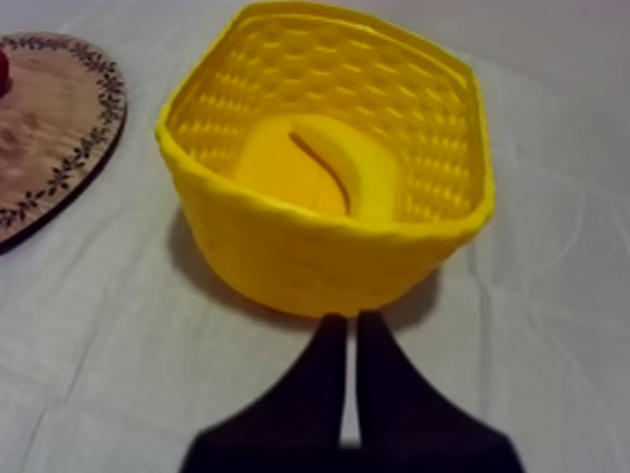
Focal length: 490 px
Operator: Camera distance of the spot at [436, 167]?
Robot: I'd estimate 0.340 metres.
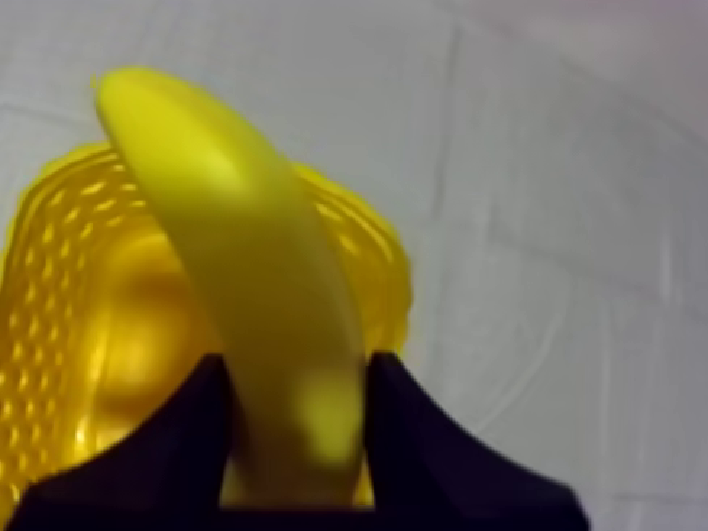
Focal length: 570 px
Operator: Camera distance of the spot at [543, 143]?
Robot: I'd estimate 0.426 metres.
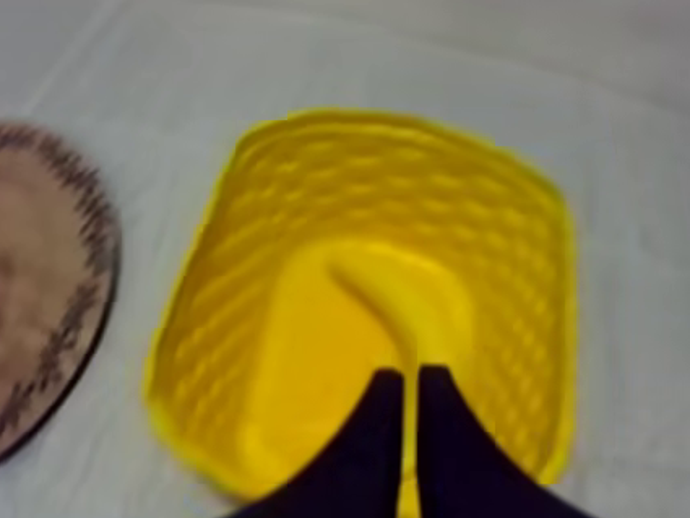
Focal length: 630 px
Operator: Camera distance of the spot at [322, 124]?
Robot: I'd estimate 0.337 metres.
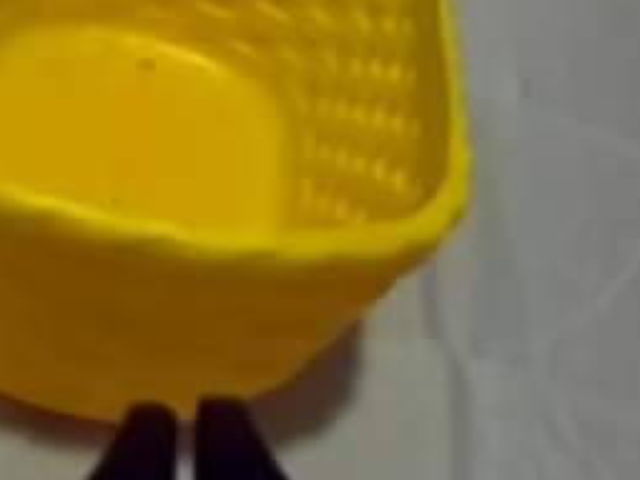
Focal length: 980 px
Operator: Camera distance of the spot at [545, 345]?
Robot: I'd estimate 0.373 metres.
